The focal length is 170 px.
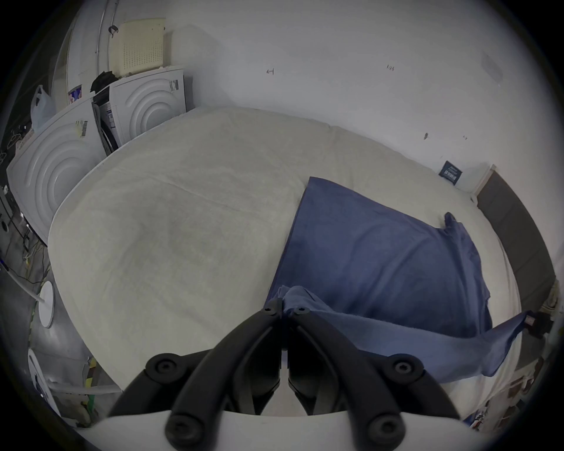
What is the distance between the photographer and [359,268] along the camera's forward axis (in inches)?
9.70

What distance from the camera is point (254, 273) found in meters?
0.225

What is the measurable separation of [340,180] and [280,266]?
280mm

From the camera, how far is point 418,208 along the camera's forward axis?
1.295ft

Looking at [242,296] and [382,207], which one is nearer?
[242,296]

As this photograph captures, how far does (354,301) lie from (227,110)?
100.3 centimetres

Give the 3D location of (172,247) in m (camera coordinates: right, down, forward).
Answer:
(-0.175, 0.034, 0.229)

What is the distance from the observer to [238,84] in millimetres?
793

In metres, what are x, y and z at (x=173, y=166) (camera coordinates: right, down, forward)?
(-0.288, -0.159, 0.363)

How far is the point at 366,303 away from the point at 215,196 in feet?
1.057

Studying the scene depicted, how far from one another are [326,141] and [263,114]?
409 millimetres

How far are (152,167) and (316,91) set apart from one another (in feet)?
2.909

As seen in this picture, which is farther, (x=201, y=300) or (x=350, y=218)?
(x=350, y=218)

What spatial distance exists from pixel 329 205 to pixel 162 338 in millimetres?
356

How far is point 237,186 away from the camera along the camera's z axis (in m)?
0.332

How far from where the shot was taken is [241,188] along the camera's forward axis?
1.081 feet

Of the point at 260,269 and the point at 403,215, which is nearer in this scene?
the point at 260,269

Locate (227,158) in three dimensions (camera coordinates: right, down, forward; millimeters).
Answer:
(-144, -175, 399)

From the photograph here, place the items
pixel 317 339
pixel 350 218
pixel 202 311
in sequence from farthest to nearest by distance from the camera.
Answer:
1. pixel 350 218
2. pixel 202 311
3. pixel 317 339

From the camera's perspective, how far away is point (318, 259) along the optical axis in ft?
0.809

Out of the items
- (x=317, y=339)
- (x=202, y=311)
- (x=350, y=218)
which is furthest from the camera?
(x=350, y=218)

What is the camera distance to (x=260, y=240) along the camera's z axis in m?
0.260

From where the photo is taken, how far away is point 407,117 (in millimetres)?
626
